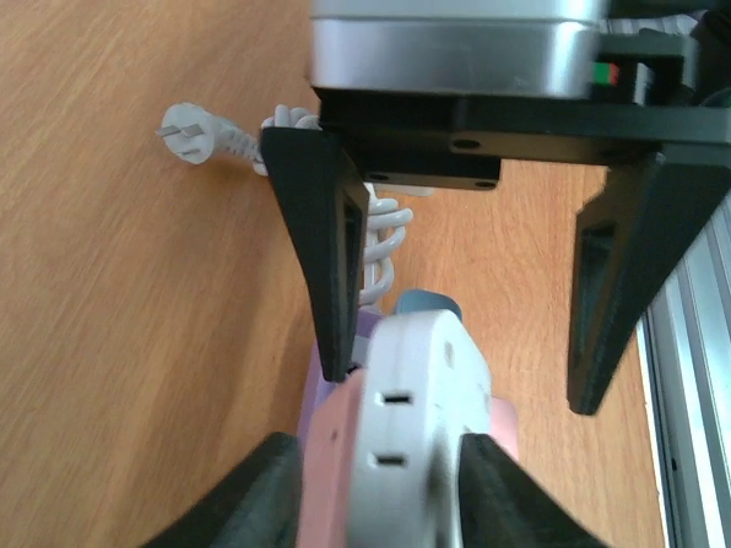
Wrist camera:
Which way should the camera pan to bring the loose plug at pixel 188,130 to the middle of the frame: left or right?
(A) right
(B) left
B
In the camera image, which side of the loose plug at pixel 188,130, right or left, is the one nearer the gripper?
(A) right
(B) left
A
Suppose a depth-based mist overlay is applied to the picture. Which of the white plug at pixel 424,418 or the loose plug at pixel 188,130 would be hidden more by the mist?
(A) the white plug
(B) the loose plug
B
